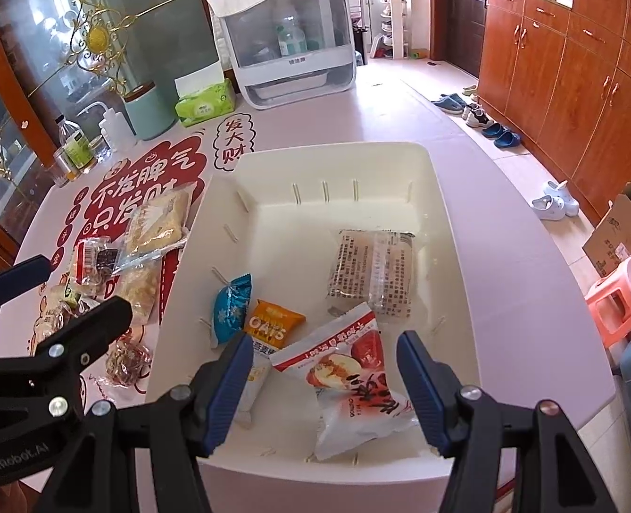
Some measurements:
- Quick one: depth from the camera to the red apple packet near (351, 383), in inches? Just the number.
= 7.5
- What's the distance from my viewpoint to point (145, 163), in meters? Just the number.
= 0.535
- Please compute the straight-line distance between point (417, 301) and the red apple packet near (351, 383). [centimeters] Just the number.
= 12.3
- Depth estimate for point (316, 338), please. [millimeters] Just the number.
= 232
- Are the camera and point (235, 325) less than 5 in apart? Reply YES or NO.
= NO
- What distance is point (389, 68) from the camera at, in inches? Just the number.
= 91.1
